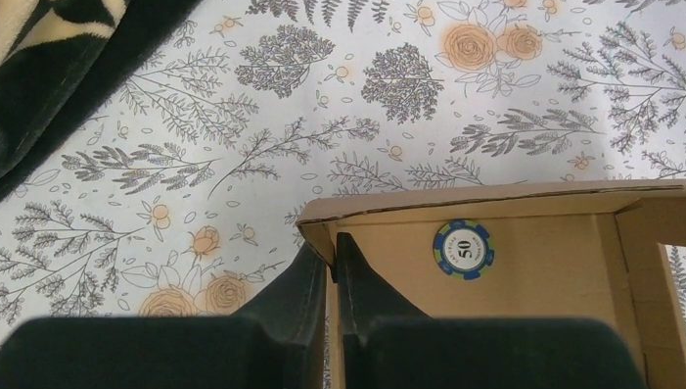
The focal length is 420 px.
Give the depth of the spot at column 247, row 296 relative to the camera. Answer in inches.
11.0 in
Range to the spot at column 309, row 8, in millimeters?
323 mm
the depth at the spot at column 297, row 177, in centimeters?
29.5 cm
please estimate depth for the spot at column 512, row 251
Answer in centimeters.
27.9 cm
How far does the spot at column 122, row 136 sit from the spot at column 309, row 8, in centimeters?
16.9 cm
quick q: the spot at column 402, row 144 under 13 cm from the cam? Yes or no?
no
